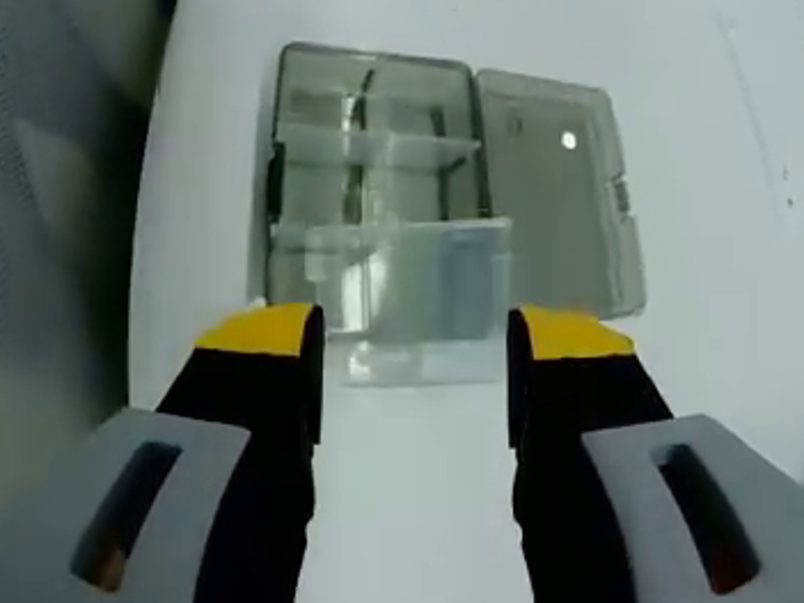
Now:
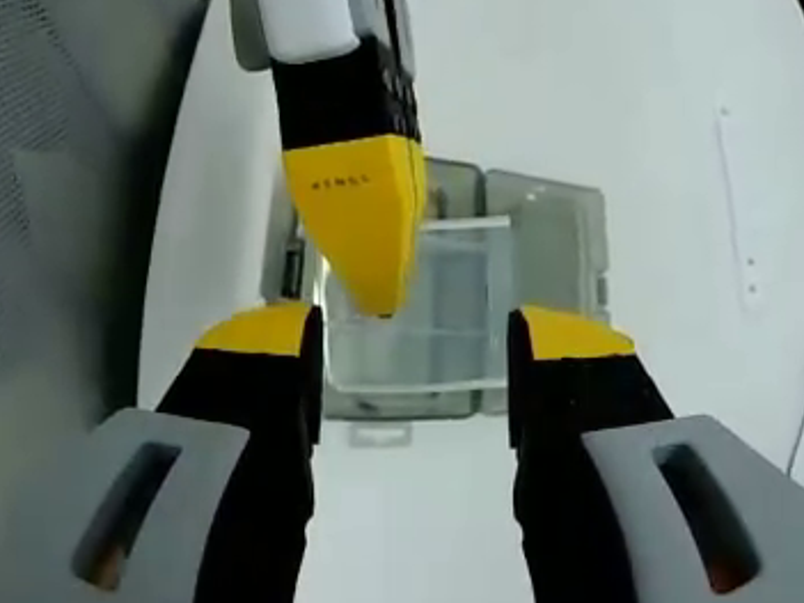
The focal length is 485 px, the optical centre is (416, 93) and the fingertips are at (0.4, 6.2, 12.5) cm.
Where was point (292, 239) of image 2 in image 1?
[272, 146]
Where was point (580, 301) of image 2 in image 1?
[599, 209]
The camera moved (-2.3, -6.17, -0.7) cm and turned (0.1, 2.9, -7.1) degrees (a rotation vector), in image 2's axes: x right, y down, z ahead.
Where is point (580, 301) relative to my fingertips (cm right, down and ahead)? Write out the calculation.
Same point in image 1: (599, 209)
Lens distortion: too large to triangulate
Depth by eye ≈ 32.2 cm
Right of the camera ≈ 12.2 cm
Down from the camera ≈ 15.5 cm
From the fingertips = (right, down, depth) - fingertips = (12.2, 15.5, 32.2) - (0.4, 6.2, 12.5) = (11.8, 9.3, 19.7) cm
Between the fingers? no
